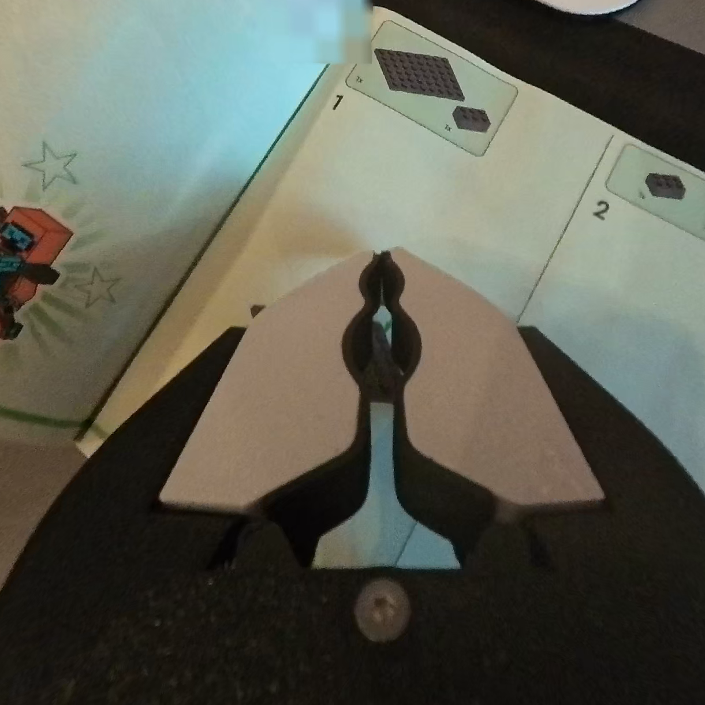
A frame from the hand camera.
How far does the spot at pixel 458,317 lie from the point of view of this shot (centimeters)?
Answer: 9.7cm
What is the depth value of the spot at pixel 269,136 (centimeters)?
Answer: 14.9cm
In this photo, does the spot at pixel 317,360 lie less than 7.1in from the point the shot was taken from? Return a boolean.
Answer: true
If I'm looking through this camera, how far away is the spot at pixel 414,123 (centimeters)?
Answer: 14.9cm
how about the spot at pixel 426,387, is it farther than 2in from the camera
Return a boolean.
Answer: true
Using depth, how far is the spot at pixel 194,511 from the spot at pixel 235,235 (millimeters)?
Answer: 104mm
